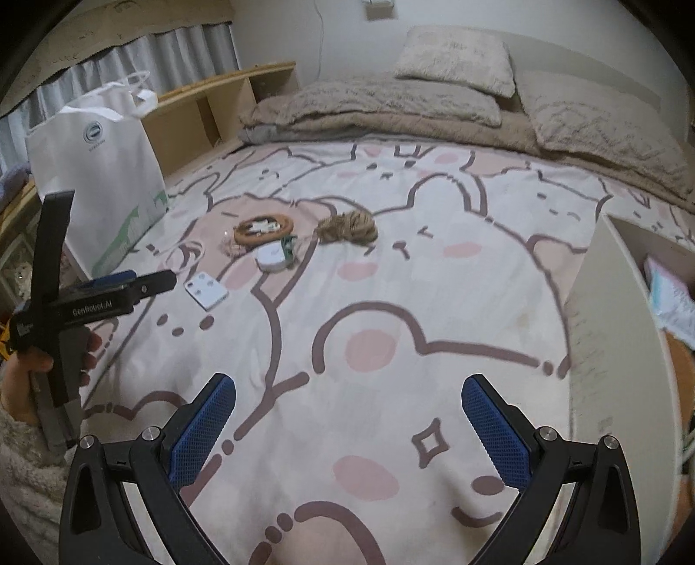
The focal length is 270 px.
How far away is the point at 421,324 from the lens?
234 millimetres

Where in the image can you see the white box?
(608, 313)

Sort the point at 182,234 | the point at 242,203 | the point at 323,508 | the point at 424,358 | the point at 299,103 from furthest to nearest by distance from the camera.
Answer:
1. the point at 299,103
2. the point at 242,203
3. the point at 182,234
4. the point at 424,358
5. the point at 323,508

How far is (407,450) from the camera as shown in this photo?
162mm

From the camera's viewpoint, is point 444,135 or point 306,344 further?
point 444,135

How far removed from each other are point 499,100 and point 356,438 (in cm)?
94.4

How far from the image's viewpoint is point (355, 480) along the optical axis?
15.3 centimetres

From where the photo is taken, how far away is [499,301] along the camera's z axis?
23.3cm

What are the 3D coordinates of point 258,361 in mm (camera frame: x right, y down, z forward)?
(-86, 59, 237)

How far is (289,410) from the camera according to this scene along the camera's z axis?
0.199m

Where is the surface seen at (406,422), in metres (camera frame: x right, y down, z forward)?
(0.041, 0.089, 0.176)

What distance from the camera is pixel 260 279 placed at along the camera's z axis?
1.073 feet

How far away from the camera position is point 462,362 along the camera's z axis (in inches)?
7.87

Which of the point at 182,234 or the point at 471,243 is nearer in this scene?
the point at 471,243

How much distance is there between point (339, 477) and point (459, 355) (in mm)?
134

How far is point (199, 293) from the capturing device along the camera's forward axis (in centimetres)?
31.9

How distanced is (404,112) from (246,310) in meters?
0.658

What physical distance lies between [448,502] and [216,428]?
5.87 inches
